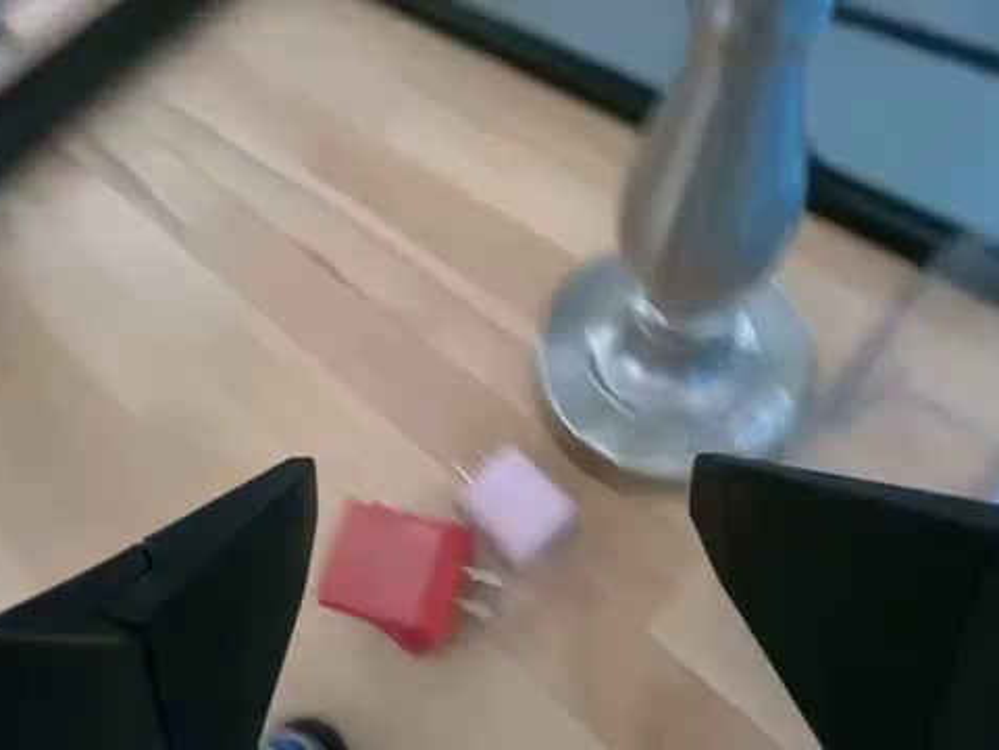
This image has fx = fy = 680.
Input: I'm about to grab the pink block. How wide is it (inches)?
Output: 1.9
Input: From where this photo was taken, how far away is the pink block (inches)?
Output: 12.0
